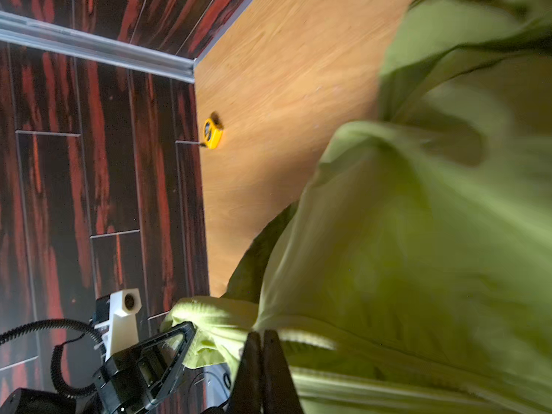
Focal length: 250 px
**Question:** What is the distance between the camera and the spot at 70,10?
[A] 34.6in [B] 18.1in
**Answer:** [B]

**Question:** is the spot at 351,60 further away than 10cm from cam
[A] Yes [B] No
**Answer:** [A]

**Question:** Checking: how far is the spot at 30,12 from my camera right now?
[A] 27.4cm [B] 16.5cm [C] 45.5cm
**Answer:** [C]

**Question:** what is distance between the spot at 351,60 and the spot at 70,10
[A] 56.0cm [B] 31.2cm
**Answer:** [A]

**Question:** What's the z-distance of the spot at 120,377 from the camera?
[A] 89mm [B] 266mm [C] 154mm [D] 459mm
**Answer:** [B]

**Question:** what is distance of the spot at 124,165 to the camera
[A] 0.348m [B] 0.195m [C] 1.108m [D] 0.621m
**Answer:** [D]

